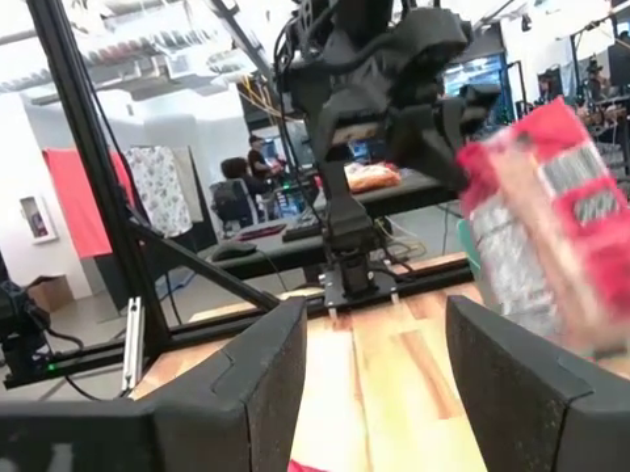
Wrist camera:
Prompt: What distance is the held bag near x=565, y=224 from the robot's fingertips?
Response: 22.3cm.

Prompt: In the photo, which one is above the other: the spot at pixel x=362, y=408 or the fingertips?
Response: The fingertips.

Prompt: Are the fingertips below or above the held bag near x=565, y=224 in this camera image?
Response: Below.

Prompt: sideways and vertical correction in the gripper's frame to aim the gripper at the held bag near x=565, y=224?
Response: Right by 13.9cm; down by 3.5cm.

